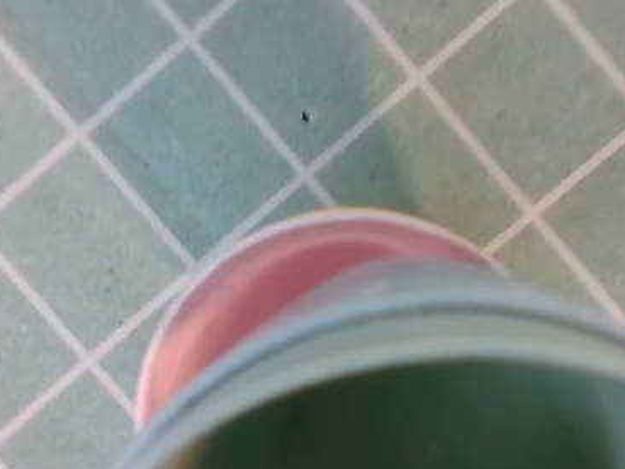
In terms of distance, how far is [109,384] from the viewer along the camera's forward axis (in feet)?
0.947

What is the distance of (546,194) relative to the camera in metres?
0.289

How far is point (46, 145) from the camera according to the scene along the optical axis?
28.1 centimetres

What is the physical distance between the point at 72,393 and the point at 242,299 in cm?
11.1

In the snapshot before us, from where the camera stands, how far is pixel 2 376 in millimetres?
287

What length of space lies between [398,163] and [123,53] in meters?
0.079

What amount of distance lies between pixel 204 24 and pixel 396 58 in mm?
52

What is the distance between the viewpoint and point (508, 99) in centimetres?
28.1

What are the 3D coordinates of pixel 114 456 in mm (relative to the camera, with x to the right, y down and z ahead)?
(-56, 63, 288)

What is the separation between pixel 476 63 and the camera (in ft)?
0.917

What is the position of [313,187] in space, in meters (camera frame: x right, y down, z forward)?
(0.000, -0.013, 0.280)

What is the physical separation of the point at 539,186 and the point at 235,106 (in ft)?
0.286

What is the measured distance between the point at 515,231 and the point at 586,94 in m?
0.043

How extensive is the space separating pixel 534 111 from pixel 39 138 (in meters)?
0.135

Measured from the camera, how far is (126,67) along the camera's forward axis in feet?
0.914

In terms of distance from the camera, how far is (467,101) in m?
0.280

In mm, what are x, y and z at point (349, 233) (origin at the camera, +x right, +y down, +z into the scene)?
(7, 0, 195)

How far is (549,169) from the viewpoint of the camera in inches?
11.33
